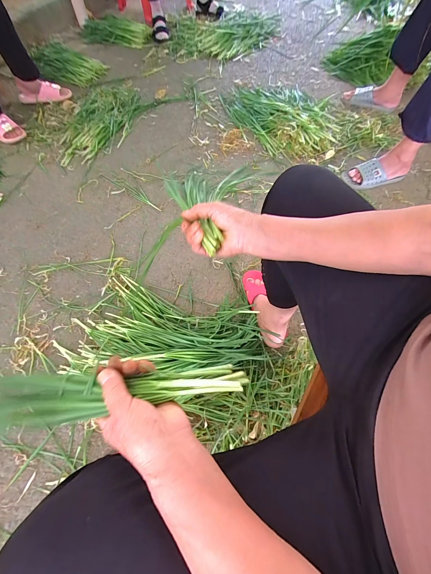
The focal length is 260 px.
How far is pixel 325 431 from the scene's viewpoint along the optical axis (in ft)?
0.951

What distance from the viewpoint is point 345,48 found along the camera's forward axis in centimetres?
113.1

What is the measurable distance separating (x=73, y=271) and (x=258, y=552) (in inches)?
33.57

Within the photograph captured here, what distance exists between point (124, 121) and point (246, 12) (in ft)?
2.672

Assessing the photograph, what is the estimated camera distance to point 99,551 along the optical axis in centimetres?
19.3

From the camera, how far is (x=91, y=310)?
0.777 m

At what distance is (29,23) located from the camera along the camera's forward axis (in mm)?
1223

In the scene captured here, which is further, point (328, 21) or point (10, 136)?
point (328, 21)

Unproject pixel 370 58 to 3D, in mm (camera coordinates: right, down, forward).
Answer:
(652, -963, 1081)

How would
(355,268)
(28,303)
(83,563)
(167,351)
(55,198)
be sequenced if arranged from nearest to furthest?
1. (83,563)
2. (355,268)
3. (167,351)
4. (28,303)
5. (55,198)

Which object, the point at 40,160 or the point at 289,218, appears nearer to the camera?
the point at 289,218

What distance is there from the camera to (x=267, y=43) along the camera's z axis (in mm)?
1210

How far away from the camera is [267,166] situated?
1053 millimetres

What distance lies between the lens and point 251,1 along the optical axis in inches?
48.96

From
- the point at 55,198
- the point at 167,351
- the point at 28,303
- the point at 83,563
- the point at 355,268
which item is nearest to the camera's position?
the point at 83,563

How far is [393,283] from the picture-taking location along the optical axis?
0.329m

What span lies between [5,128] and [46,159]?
0.690ft

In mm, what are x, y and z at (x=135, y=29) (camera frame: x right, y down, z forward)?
(-386, -1248, 1243)

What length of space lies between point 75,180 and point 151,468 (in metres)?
1.088

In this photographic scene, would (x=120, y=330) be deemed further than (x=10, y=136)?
No

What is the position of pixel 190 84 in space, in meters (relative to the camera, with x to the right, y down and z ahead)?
(-0.118, -0.952, 1.206)

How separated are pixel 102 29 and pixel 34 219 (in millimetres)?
1139

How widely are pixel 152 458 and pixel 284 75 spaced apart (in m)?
1.529
